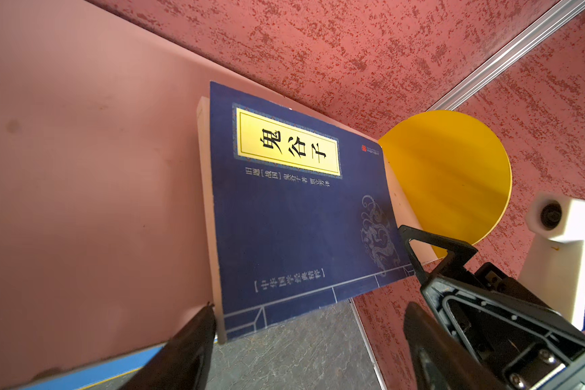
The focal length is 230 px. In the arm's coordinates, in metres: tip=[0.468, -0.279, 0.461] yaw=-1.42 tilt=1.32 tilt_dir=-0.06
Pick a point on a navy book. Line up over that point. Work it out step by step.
Navy book: at (307, 246)
Spot straight below the gripper: (275, 330)
Offset right in the image ≈ 0.015 m
Offset up in the image ≈ 0.045 m
Image right, in the arm's axes = (cos(yaw), sin(yaw)) = (cos(-1.42), sin(-1.42)) = (0.150, -0.989)
Image up, in the arm's axes = (-sin(yaw), cos(yaw)) = (0.989, 0.150)
Move = offset right × image right + offset up × image up = 0.015 × (0.150, -0.989) + 0.045 × (0.989, 0.150) = (0.047, -0.008) m
Target = tip + move = (0.468, -0.279) + (0.047, -0.008) = (0.515, -0.287) m
Distance to move = √(0.047² + (-0.008)²) = 0.048 m
Lined up to begin with (within 0.02 m)? 0.048 ≥ 0.02, so no
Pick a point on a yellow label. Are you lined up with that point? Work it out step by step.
Yellow label: at (271, 141)
Spot straight below the gripper: (275, 330)
Offset right in the image ≈ -0.028 m
Offset up in the image ≈ 0.100 m
Image right, in the arm's axes = (cos(yaw), sin(yaw)) = (cos(-1.42), sin(-1.42)) = (0.150, -0.989)
Image up, in the arm's axes = (-sin(yaw), cos(yaw)) = (0.989, 0.150)
Move = offset right × image right + offset up × image up = -0.028 × (0.150, -0.989) + 0.100 × (0.989, 0.150) = (0.095, 0.043) m
Target = tip + move = (0.468, -0.279) + (0.095, 0.043) = (0.563, -0.236) m
Distance to move = √(0.095² + 0.043²) = 0.104 m
Lined up (within 0.02 m)? 0.104 ≥ 0.02, so no
